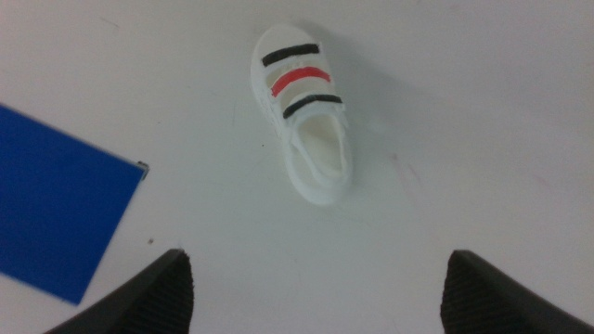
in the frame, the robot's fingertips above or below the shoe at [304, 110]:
Below.
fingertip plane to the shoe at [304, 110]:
17.6 cm.
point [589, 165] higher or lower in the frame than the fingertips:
Higher.
